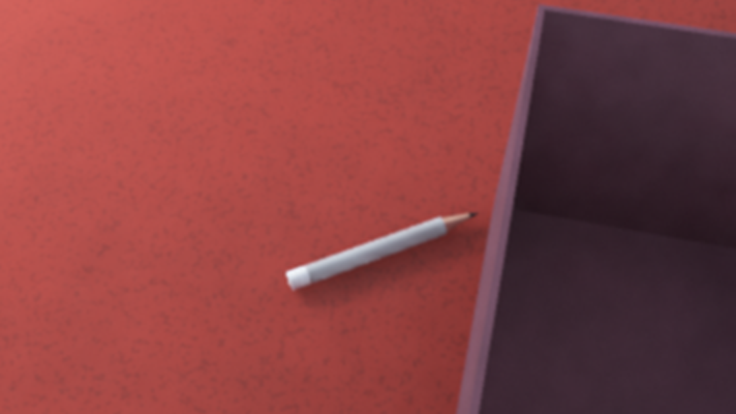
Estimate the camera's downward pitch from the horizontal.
57°

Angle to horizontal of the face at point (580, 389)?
0°

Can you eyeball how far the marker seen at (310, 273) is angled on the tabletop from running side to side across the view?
22°

